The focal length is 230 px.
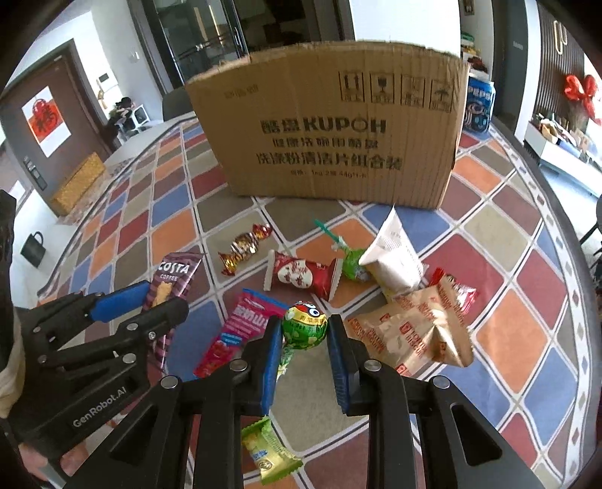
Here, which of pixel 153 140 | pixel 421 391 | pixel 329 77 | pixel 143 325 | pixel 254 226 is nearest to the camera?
pixel 421 391

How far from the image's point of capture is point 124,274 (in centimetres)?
23.4

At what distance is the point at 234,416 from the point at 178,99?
1.135m

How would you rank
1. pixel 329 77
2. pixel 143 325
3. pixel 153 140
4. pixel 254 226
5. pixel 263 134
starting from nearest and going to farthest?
pixel 143 325, pixel 329 77, pixel 263 134, pixel 254 226, pixel 153 140

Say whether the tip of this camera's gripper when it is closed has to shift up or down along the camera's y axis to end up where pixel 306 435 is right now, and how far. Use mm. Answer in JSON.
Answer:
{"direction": "down", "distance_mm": 78}

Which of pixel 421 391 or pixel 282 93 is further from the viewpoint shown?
pixel 282 93

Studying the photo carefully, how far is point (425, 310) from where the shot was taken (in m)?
0.120

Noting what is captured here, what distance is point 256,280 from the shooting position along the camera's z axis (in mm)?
195

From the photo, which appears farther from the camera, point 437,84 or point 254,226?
point 254,226

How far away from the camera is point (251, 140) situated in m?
0.191

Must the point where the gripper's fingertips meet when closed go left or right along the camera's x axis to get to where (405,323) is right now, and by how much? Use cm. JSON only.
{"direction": "right", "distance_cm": 5.6}

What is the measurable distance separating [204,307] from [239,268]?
49 millimetres

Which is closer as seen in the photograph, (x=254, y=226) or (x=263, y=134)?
(x=263, y=134)

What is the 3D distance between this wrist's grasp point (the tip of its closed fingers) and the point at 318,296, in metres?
0.046

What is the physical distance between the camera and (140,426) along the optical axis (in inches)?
1.69

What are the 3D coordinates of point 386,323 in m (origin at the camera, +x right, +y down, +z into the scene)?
(0.049, 0.038, 0.127)

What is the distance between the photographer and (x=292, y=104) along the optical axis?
152 mm

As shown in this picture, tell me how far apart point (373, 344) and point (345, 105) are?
16.6 centimetres

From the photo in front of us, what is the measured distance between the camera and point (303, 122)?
0.165 meters

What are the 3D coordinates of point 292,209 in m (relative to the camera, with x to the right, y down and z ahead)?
(-0.012, -0.051, 0.236)

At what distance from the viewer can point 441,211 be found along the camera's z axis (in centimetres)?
20.4

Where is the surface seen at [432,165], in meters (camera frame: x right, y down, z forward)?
(0.107, -0.078, 0.161)

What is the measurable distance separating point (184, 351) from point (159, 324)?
69 mm

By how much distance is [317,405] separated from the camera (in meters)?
0.131

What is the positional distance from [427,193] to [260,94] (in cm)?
17.0

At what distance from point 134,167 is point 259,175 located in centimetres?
50.4

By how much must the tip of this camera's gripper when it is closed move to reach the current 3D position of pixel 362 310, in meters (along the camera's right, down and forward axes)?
(0.041, 0.001, 0.035)
